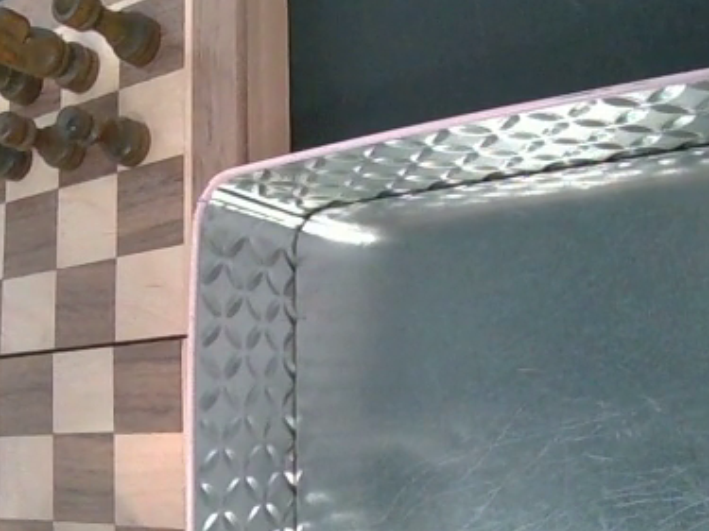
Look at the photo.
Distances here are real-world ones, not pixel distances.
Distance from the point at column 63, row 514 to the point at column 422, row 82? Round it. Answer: My estimate is 19 cm.
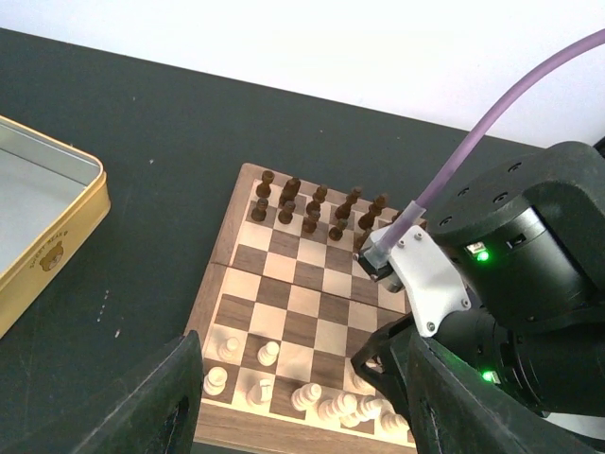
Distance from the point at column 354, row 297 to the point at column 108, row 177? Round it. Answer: My estimate is 29 cm.
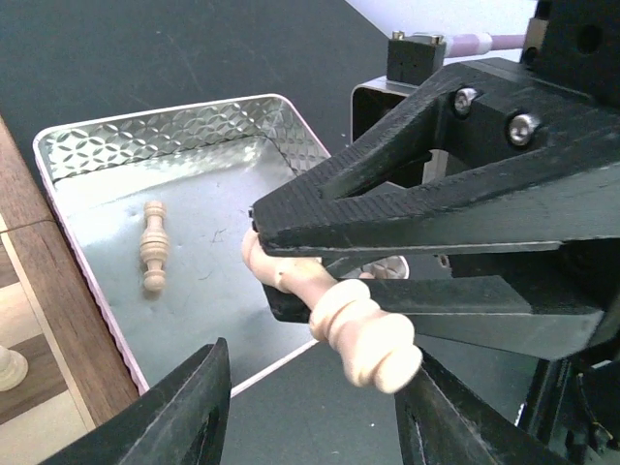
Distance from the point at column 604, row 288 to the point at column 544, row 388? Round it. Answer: My estimate is 26 cm.
